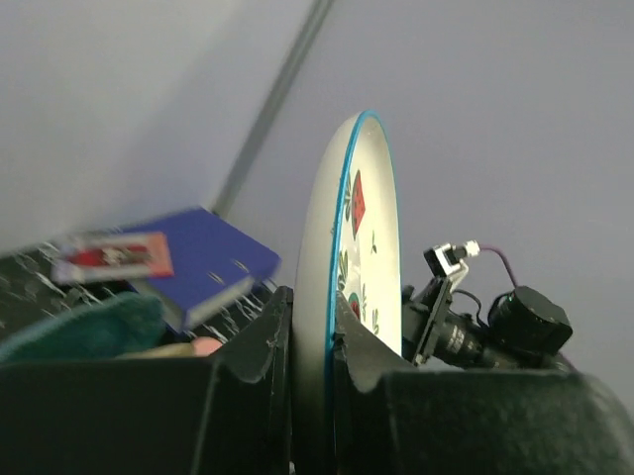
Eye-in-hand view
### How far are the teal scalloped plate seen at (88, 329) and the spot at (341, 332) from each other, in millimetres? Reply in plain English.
I get 295 millimetres.

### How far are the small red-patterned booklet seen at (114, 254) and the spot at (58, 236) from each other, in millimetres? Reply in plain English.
I get 111 millimetres.

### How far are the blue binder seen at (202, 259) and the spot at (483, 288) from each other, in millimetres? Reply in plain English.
I get 604 millimetres.

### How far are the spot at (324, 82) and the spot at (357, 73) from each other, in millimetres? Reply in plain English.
I get 81 millimetres.

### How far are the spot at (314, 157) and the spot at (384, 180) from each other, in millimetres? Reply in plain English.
I get 717 millimetres.

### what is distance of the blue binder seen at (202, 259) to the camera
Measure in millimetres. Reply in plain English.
846 millimetres, roughly.

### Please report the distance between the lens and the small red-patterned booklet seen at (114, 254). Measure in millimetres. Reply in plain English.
Roughly 763 millimetres.

